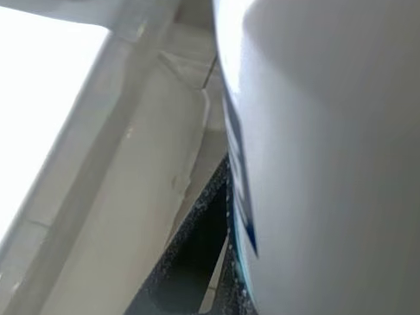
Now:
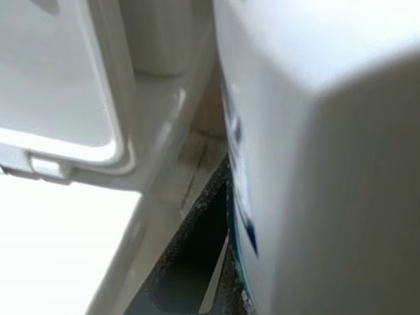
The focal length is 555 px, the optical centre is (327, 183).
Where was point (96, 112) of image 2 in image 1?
out of view
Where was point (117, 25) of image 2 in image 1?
out of view
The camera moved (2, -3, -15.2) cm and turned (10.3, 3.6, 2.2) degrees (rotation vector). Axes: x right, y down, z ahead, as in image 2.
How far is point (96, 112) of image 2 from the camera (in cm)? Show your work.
Same point in image 1: out of view, so can't triangulate
Depth by eye ≈ 31.2 cm
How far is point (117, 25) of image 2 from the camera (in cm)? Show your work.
Same point in image 1: out of view, so can't triangulate
Depth by eye ≈ 28.6 cm
